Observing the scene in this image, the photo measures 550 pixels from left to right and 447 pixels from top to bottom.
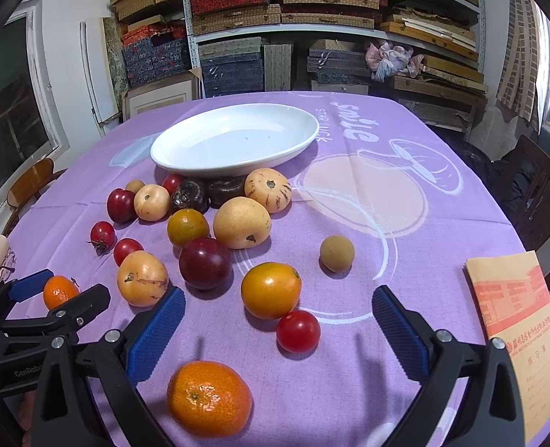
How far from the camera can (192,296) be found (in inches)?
6.60

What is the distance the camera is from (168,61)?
3.768 ft

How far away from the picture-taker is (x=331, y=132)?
0.374 metres

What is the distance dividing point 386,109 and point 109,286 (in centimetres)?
68.9

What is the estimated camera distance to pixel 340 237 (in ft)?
0.571

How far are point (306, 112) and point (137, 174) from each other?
301mm

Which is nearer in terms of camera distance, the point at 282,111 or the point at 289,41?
the point at 282,111

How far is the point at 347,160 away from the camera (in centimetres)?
30.0

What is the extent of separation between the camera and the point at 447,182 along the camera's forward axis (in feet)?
0.859

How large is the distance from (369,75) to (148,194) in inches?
54.74

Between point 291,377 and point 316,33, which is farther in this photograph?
point 316,33

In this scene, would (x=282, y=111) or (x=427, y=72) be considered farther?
(x=427, y=72)

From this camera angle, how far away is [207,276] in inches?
6.13

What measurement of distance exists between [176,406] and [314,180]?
0.256 metres

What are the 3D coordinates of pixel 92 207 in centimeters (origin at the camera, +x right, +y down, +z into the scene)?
(-28.4, -2.6, 26.9)

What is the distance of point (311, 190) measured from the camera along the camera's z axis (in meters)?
0.254

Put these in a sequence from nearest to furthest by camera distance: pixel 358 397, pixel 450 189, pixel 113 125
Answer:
pixel 358 397 → pixel 450 189 → pixel 113 125

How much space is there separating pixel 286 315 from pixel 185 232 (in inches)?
4.20

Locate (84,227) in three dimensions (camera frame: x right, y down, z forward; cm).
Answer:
(-27.1, 0.5, 23.7)

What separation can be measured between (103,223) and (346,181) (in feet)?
0.953

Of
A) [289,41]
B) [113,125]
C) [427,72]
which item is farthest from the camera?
[113,125]

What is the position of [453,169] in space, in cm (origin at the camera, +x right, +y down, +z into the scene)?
(30.2, -9.2, 28.8)

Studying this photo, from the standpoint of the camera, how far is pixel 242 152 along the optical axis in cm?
31.3
